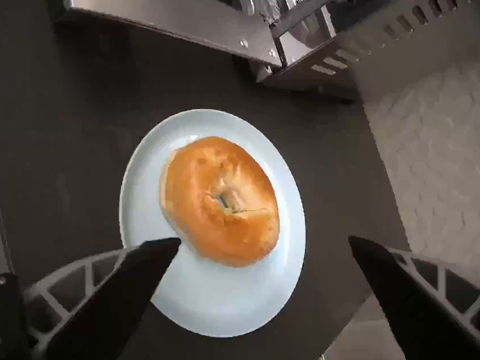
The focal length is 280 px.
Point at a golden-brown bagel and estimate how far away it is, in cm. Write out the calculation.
Position in the image: (216, 195)
Edges: (177, 149), (265, 255)
Span in the image = sqrt((265 - 177)**2 + (255 - 149)**2) = 138 px
True span ~ 10.4 cm
Distance from the camera = focal length * true span / span in the image = 280 * 10.4 / 138 = 21.1 cm
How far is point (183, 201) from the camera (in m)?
0.184
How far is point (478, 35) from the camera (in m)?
0.315
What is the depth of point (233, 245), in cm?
19.3
